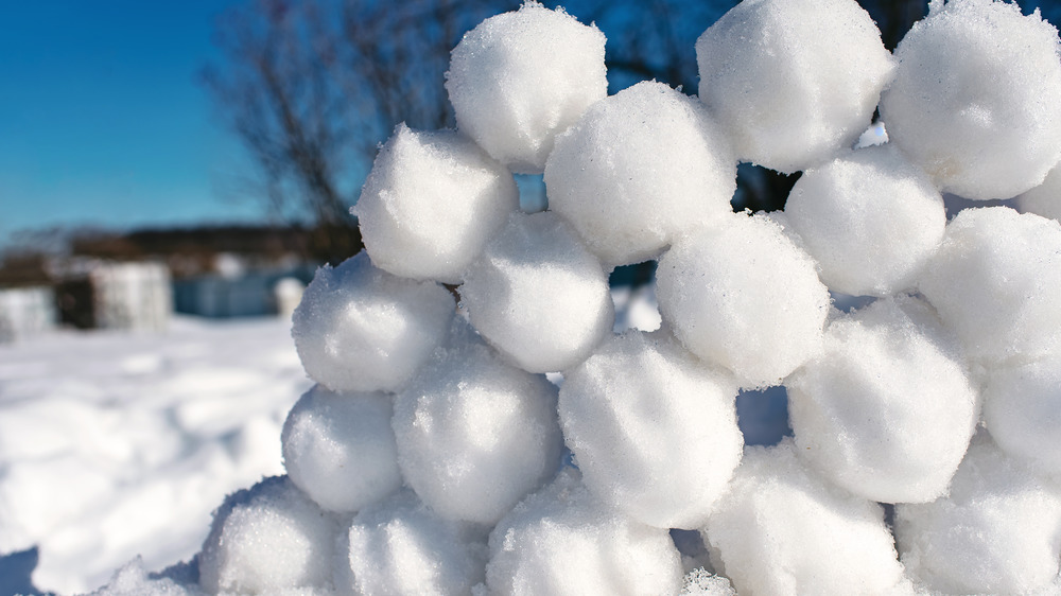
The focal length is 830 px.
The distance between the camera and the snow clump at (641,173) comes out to 15 in.
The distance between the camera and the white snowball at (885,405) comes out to 15 in.
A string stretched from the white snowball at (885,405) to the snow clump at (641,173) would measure 6 in.
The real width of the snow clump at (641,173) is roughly 3 in.
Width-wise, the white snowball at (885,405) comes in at 3 in.
